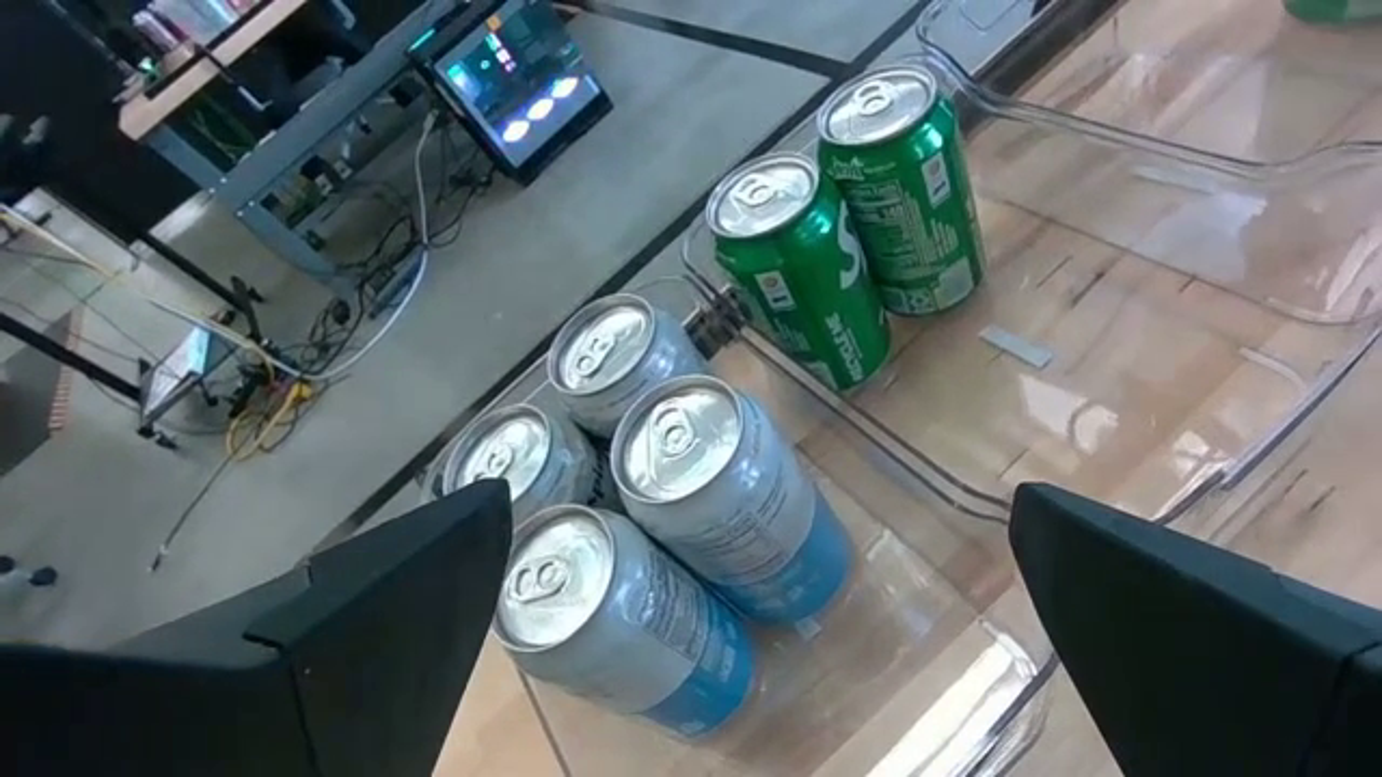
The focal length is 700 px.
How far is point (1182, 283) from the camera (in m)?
0.342
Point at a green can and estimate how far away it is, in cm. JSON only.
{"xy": [886, 119], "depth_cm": 31.4}
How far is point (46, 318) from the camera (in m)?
3.124
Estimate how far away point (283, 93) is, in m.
2.356
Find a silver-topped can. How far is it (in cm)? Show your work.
Position in the image: (616, 629)
Opposite edges: (596, 700), (659, 551)
Size in the image = √((659 - 596)² + (700 - 551)²) = 162 px
Actual size ≈ 5.8 cm
Distance from the camera = focal length × actual size / size in the image = 700 × 5.8 / 162 = 25.1 cm
